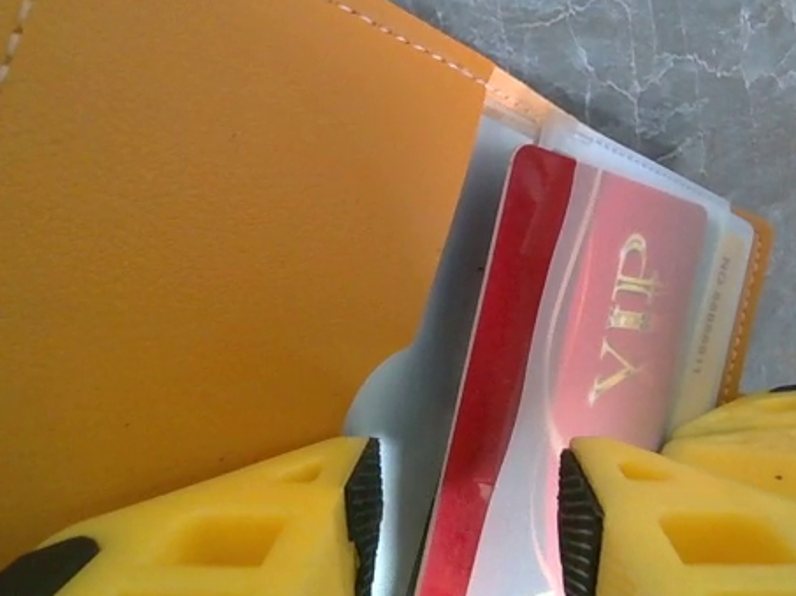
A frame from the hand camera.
(1) Which of the image's two halves, left or right, should you print if you want the part of the orange card holder near column 173, row 194 in the print?
Solution: Left.
(2) Between the red VIP credit card near column 619, row 319 and the image centre, which has the larger pixel x-coordinate, the object or the centre?
Solution: The object.
